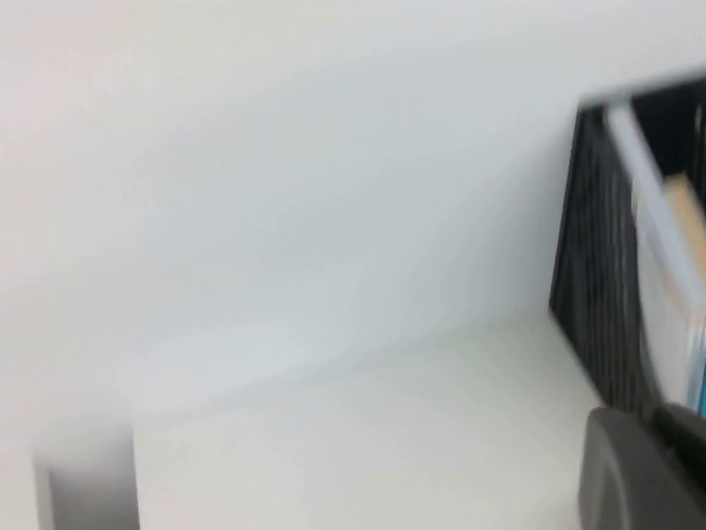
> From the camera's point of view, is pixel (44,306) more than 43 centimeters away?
Yes
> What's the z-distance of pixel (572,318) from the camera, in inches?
26.8 inches
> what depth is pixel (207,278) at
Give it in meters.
0.580 meters
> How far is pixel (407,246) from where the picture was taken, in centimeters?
61.5 centimeters
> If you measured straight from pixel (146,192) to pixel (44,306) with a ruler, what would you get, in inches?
5.4 inches
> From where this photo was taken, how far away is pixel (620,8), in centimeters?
49.5 centimeters
